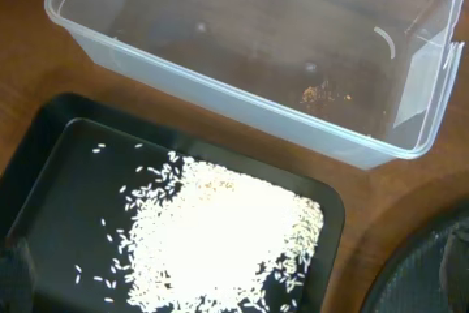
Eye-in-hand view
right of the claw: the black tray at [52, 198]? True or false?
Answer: False.
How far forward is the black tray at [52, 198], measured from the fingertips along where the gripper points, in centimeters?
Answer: Approx. 22.5 cm.
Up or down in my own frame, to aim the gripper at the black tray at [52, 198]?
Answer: Down.
